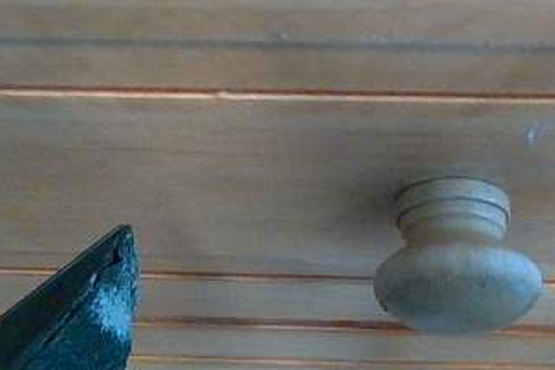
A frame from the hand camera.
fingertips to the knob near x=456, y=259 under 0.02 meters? yes
